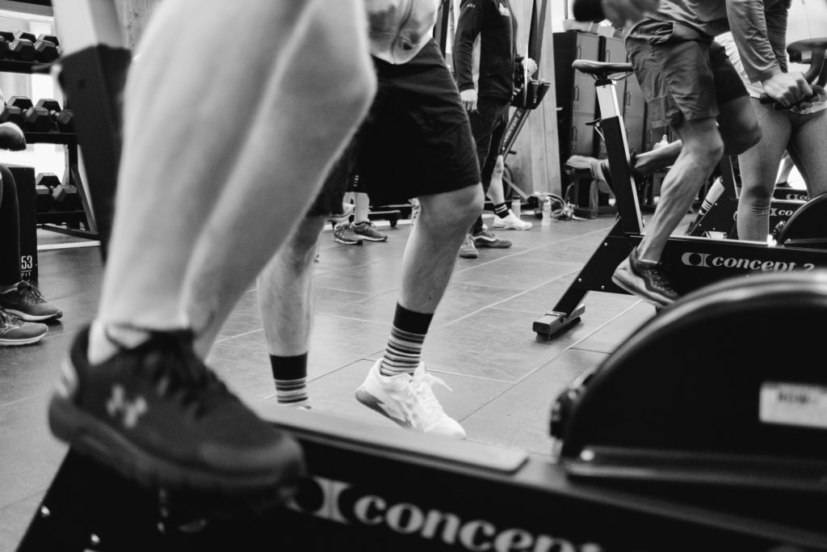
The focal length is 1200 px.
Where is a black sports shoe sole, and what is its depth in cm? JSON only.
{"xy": [165, 469], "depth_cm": 152.5}
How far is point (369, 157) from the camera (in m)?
2.460
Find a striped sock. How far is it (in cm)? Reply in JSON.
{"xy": [405, 342], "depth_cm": 256.1}
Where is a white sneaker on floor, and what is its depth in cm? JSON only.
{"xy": [409, 402], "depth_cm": 249.9}
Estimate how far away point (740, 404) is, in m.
1.608
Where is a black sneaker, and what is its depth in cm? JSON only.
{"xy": [168, 422], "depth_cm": 153.6}
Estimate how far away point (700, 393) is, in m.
1.618
